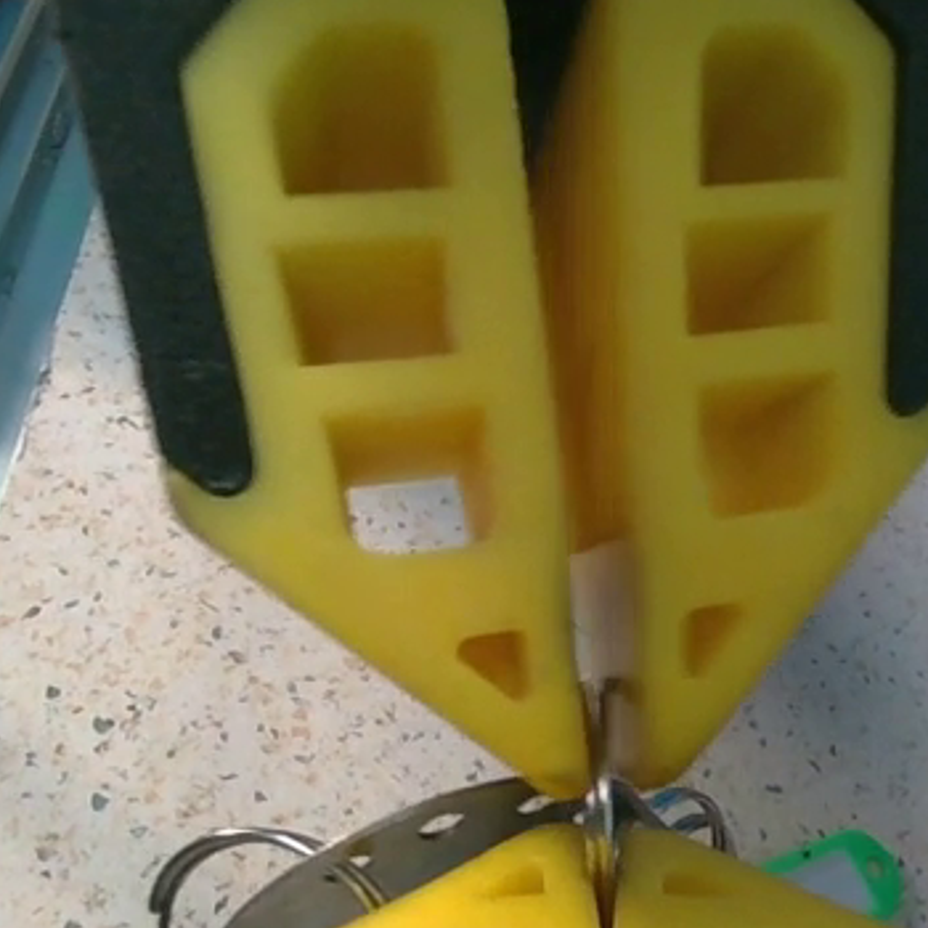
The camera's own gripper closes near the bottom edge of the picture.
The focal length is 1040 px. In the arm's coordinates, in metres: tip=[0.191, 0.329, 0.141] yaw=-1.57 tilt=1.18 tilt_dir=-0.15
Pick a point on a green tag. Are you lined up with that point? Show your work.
Green tag: at (847, 868)
Where the gripper would land, going straight down: (610, 886)
Gap right in the image ≈ 0.101 m
Gap up in the image ≈ 0.055 m
Image right, in the arm's axes = (cos(yaw), sin(yaw)) = (cos(-1.57), sin(-1.57)) = (0.001, -1.000)
Image up, in the arm's axes = (-sin(yaw), cos(yaw)) = (1.000, 0.001)
Move = gap right × image right + gap up × image up = 0.101 × (0.001, -1.000) + 0.055 × (1.000, 0.001) = (0.055, -0.101) m
New position = tip + move = (0.191, 0.329) + (0.055, -0.101) = (0.246, 0.228) m
Distance to move = √(0.055² + (-0.101)²) = 0.115 m
Lined up (within 0.02 m)? 0.115 ≥ 0.02, so no
